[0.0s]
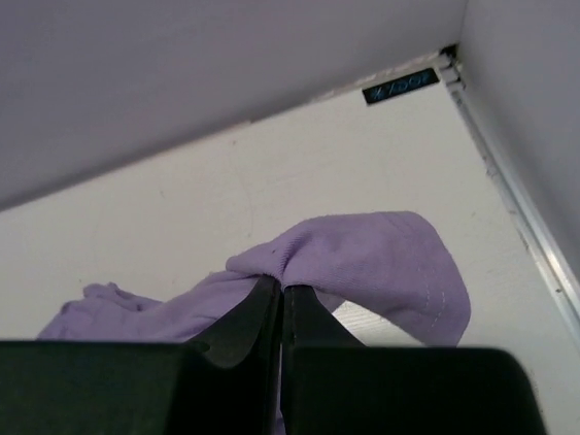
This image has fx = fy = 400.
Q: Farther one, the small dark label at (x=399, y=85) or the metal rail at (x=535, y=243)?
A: the small dark label
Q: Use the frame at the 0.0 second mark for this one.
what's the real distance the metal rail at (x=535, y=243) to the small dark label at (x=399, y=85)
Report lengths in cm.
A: 29.3 centimetres
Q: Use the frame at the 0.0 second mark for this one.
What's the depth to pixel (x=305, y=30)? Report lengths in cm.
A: 52.9 centimetres
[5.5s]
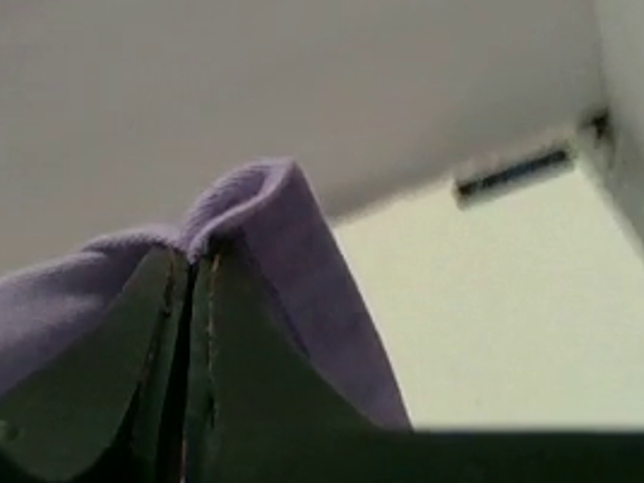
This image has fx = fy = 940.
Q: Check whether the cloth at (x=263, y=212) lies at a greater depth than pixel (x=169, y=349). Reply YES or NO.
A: YES
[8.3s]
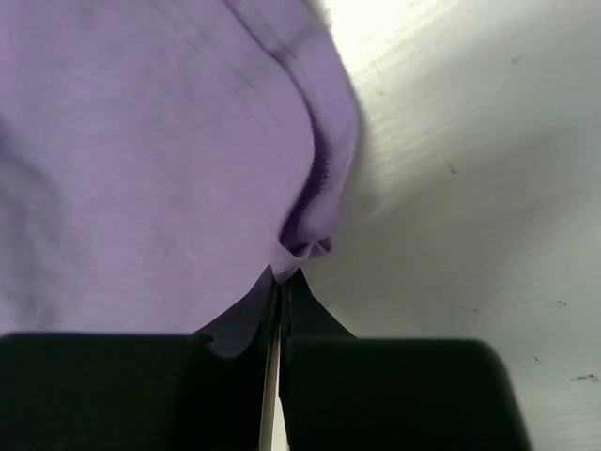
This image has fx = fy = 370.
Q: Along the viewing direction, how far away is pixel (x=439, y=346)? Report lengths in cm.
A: 3.3 centimetres
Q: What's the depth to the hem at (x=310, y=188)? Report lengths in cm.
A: 14.3 centimetres
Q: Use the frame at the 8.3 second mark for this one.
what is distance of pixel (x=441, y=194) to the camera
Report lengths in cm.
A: 13.3 centimetres
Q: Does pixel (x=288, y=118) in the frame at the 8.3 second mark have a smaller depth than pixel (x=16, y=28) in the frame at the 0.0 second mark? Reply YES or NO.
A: YES
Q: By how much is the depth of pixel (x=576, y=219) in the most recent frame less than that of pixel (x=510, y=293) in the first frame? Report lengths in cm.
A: 32.4 centimetres
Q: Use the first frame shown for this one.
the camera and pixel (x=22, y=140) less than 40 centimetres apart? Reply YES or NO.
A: NO
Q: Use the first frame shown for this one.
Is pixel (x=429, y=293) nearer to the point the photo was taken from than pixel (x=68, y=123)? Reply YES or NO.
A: YES
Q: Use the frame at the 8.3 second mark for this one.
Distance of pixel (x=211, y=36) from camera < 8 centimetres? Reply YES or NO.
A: NO
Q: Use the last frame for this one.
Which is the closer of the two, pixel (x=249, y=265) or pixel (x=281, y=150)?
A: pixel (x=281, y=150)
